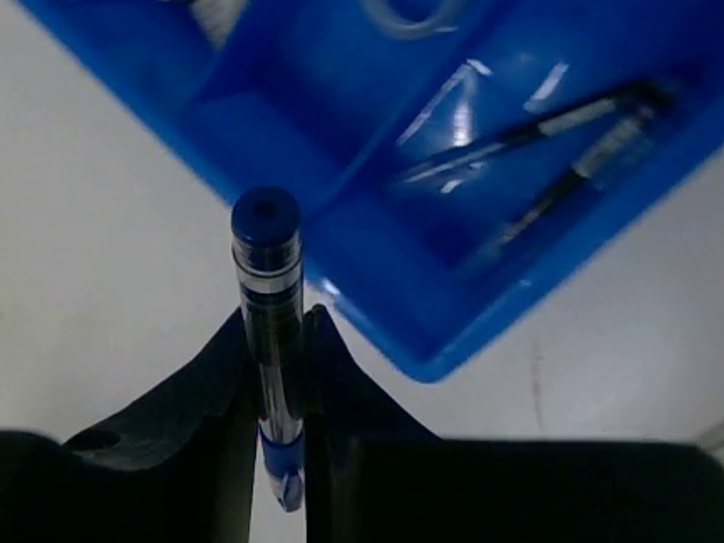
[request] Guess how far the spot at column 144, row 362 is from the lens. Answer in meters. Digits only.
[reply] 0.484
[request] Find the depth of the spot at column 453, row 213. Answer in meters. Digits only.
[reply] 0.339
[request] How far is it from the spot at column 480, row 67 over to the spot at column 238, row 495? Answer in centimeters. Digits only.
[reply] 26.8
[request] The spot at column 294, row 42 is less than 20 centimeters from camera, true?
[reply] No.
